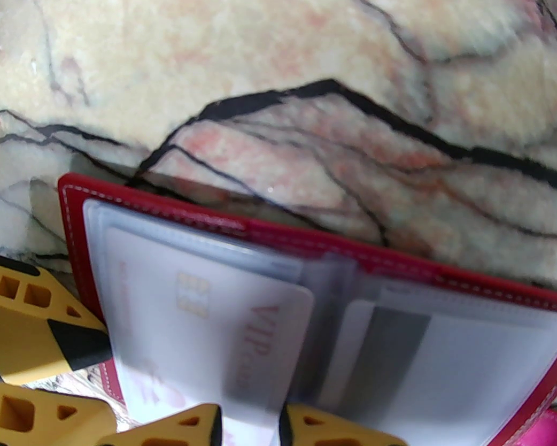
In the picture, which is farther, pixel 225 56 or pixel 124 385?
pixel 124 385

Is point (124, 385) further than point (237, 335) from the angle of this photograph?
Yes

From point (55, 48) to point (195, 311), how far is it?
0.085 meters

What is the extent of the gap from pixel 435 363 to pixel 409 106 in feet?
0.187

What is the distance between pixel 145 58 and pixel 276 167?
4.1 centimetres

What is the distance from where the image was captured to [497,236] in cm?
6.6

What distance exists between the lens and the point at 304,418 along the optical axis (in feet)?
0.255

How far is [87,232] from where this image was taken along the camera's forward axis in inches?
3.48

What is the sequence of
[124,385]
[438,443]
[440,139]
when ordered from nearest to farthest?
[440,139]
[438,443]
[124,385]

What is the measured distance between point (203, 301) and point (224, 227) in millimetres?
19

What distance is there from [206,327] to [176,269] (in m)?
0.017

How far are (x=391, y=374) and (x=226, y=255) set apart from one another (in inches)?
1.90

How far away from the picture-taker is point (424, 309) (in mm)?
69

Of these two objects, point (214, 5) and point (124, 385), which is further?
point (124, 385)

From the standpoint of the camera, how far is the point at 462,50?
55 millimetres

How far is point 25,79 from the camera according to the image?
3.41 inches

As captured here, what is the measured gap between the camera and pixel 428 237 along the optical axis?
7.1cm

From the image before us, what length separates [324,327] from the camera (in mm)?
77

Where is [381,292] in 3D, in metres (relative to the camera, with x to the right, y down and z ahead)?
(0.021, 0.014, 0.070)

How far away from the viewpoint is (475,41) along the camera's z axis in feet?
0.175

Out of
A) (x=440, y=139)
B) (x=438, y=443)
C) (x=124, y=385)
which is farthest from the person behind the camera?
(x=124, y=385)

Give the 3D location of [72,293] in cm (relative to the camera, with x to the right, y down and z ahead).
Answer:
(-7.6, 2.7, 11.6)

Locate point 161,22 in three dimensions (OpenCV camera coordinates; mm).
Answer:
(-26, -46, 69)
